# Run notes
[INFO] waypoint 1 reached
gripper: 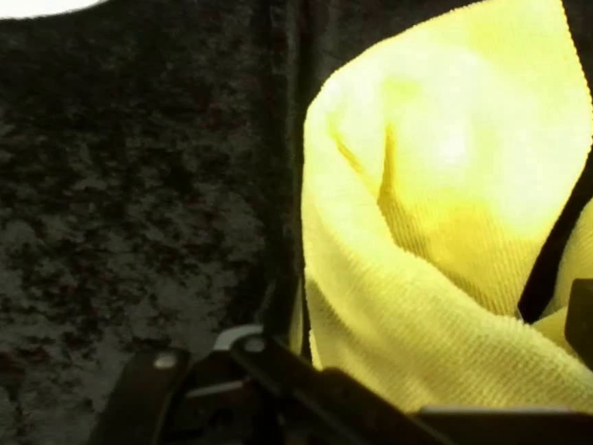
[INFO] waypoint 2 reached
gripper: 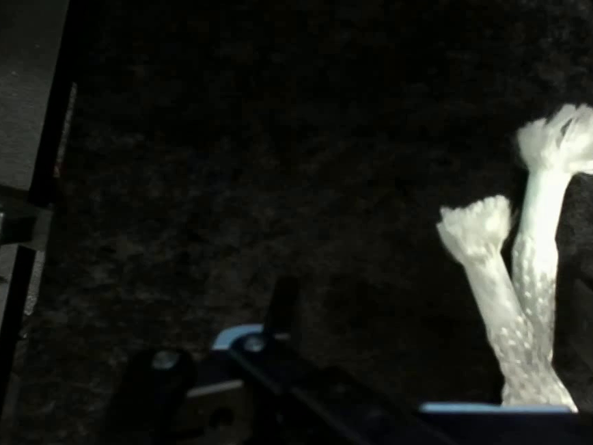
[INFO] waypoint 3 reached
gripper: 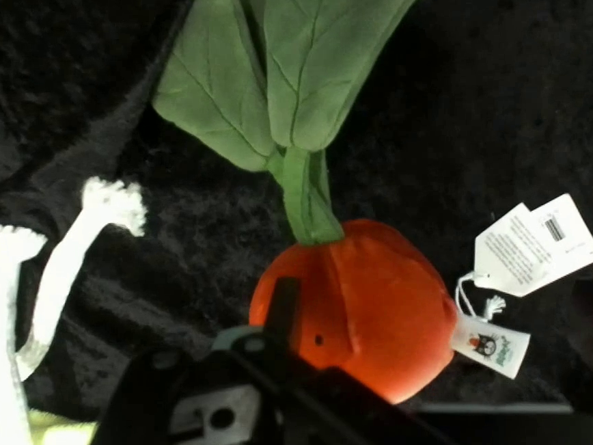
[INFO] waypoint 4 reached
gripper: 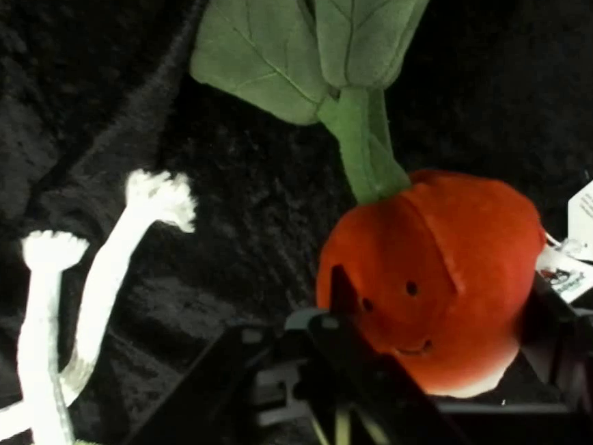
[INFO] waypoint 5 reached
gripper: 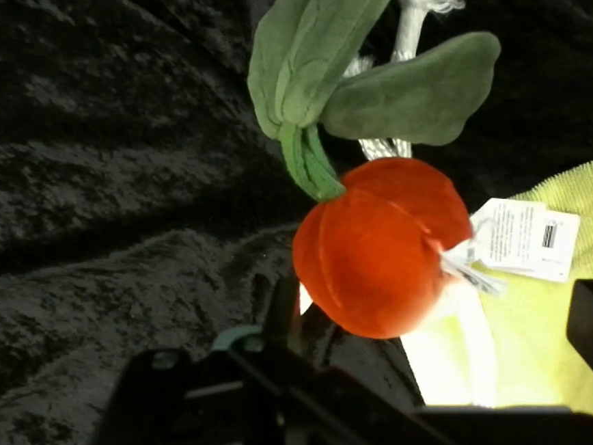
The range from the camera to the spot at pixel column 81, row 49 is 0.320m.
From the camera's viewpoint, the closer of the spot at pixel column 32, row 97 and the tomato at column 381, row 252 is the tomato at column 381, row 252.
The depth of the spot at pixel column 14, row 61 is 0.339m.
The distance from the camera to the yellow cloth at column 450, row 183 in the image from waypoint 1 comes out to 0.187m.
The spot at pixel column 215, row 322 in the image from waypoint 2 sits 0.188m from the camera.
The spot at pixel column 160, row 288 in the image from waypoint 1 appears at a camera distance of 0.237m.
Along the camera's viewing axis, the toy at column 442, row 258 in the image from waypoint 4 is 0.129m out.
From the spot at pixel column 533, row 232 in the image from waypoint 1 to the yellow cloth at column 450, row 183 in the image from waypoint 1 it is 0.037m.
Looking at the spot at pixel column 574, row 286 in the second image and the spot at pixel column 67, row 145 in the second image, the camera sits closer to the spot at pixel column 574, row 286 in the second image.
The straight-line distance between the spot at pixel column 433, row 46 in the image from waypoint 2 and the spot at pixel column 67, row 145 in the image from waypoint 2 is 0.135m.
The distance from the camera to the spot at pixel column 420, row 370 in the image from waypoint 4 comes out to 0.135m.
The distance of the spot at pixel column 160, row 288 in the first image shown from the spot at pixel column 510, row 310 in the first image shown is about 0.154m.
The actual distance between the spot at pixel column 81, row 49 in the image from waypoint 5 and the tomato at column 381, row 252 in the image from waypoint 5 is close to 0.242m.
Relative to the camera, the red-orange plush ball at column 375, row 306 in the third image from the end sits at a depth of 0.171m.
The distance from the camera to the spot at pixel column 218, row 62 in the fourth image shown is 0.187m.
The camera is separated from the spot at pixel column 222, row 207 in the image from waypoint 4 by 0.221m.
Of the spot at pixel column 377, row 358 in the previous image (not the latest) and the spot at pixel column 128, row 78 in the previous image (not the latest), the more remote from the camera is the spot at pixel column 128, row 78 in the previous image (not the latest).
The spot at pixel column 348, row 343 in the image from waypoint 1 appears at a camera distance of 0.172m.
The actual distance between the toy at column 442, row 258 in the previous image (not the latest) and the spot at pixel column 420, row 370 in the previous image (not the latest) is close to 0.033m.
